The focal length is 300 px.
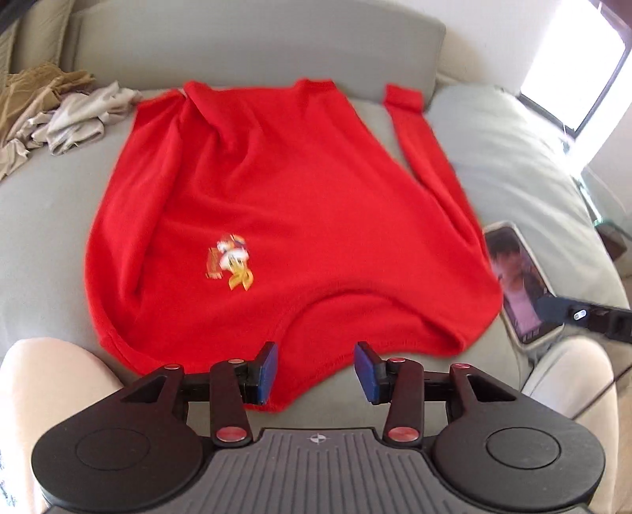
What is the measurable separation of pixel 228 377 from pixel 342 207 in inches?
8.51

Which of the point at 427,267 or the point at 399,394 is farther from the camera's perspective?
the point at 427,267

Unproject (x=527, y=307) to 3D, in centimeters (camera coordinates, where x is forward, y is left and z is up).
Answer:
(23.8, -21.1, -3.3)

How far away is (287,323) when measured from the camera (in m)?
0.20

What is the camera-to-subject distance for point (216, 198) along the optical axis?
0.851 ft

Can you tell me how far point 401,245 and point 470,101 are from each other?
39.4 centimetres

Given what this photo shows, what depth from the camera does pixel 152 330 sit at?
176 mm

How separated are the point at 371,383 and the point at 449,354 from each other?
0.14m

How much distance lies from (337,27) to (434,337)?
0.54 metres

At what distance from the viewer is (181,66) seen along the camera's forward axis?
425 millimetres

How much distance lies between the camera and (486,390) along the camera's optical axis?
0.08m

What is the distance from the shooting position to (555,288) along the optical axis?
241mm

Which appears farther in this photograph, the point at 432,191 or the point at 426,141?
the point at 426,141

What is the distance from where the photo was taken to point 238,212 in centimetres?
25.1

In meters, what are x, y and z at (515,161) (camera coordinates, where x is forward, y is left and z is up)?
(0.324, -0.283, 0.162)

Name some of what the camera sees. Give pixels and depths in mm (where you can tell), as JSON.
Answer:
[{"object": "small cartoon emblem", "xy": [231, 261], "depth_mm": 220}, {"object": "phone", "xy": [521, 293], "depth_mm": 246}, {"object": "grey sofa", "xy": [47, 206]}, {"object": "red sweatshirt", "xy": [284, 222], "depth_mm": 252}]

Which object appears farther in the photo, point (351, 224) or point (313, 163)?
point (313, 163)

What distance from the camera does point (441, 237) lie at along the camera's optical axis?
0.872 feet
